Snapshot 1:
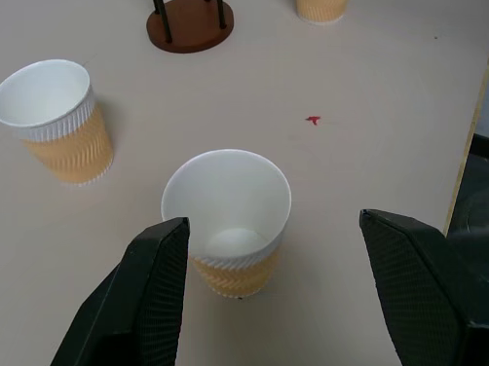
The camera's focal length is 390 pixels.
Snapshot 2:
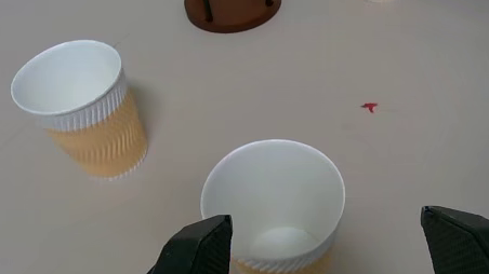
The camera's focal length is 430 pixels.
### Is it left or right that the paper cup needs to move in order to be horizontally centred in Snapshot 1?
right

